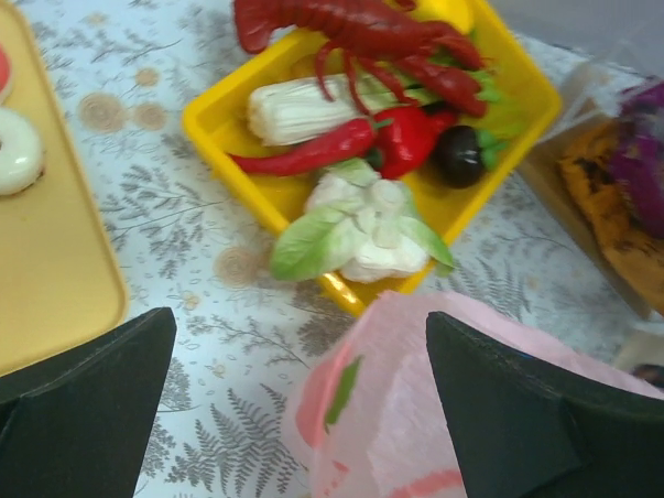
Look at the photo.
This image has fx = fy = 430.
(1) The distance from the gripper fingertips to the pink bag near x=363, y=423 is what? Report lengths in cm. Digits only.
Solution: 11.7
